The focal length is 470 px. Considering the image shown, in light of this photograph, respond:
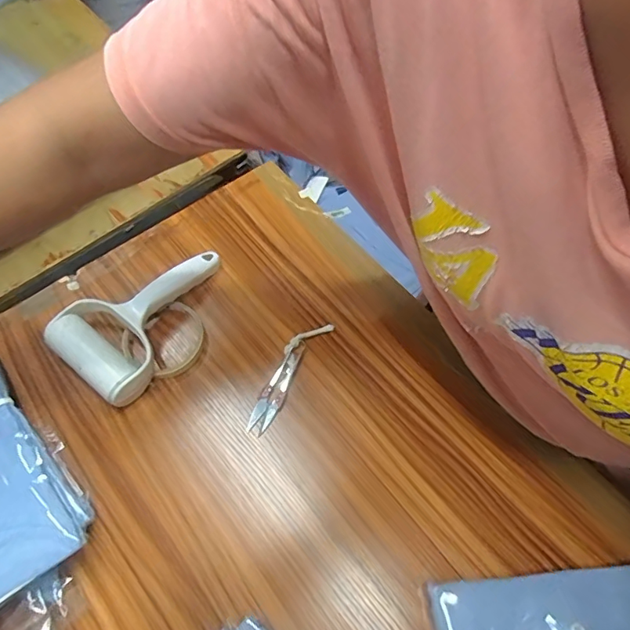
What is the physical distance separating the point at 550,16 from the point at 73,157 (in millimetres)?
268

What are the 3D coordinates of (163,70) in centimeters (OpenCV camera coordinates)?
(-8.2, -13.2, 25.4)

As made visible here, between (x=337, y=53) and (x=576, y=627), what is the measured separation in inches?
17.10

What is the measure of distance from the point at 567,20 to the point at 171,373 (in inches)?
16.99

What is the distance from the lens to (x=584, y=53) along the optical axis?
0.17 metres

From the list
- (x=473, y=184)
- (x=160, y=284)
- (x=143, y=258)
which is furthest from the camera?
(x=143, y=258)

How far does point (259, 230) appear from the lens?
587mm

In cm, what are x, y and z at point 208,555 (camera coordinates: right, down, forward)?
(-9.4, 21.2, 41.4)

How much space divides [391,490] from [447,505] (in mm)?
52

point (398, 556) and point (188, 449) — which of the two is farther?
point (188, 449)

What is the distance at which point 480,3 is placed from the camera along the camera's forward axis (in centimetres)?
18.9

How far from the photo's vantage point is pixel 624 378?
22.0cm

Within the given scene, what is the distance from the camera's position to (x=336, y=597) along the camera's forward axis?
39.9 centimetres

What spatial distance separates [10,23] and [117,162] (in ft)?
2.35

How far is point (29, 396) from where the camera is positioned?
481 mm

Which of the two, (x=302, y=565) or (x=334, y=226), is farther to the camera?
(x=334, y=226)

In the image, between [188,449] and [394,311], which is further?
[394,311]

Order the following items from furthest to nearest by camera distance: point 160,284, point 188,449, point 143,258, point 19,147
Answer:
point 143,258 > point 160,284 > point 188,449 > point 19,147

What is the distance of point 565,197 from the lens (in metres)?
0.20

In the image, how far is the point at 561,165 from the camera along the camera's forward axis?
0.20 m

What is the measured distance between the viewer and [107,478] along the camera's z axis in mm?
434

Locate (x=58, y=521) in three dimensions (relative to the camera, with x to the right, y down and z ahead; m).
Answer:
(-0.208, 0.167, 0.381)

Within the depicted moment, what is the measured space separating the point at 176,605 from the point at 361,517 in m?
0.17
